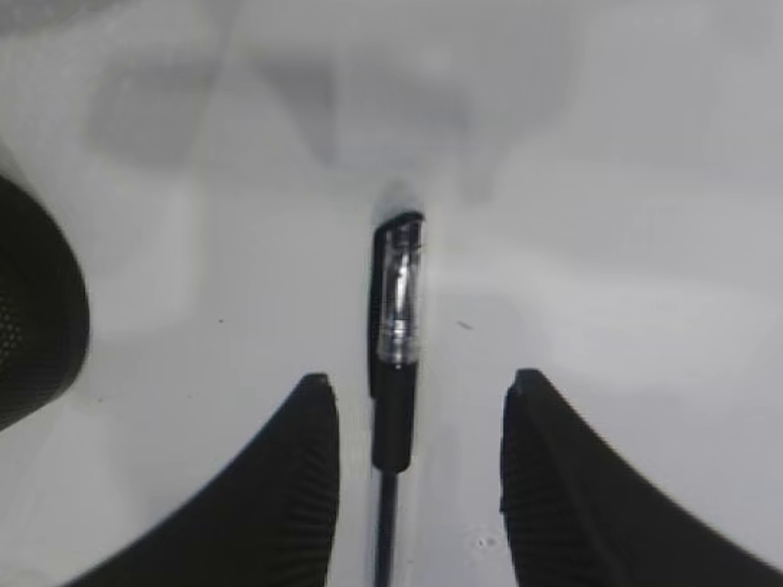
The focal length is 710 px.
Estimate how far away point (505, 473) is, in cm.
11.3
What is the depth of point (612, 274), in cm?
15.8
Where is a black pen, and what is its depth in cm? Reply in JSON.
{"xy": [397, 241], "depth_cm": 16.4}
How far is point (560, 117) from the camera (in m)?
0.152
